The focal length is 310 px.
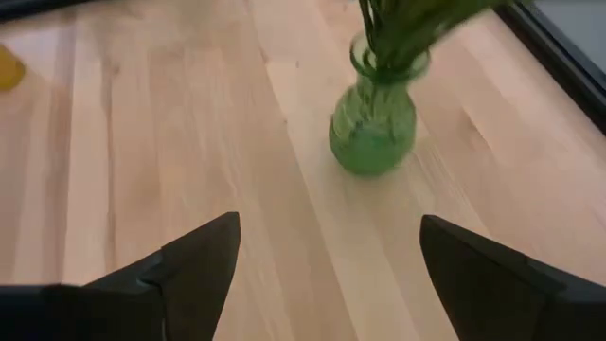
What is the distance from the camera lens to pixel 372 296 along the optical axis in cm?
25.2

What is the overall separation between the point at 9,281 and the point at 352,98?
0.347 metres

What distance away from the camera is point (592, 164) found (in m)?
0.288

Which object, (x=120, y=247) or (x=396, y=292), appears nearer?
(x=396, y=292)

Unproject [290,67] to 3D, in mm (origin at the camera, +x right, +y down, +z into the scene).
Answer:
(-17, -127, 369)

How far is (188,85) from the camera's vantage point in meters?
0.369

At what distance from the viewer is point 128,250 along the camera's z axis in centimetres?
28.4

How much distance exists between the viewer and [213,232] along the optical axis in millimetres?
84

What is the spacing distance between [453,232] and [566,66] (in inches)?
14.11

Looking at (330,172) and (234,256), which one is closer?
(234,256)

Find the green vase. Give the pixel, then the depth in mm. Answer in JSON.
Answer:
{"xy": [372, 128], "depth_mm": 233}

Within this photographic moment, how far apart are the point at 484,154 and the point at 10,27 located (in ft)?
2.122

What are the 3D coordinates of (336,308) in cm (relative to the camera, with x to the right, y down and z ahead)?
(2.6, 11.1, 25.0)

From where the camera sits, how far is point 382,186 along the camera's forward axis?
29.4 cm

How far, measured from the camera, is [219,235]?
8.3 cm

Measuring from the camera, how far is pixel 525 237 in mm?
264

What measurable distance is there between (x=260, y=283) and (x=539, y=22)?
0.419 m

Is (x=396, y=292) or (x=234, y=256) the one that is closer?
(x=234, y=256)
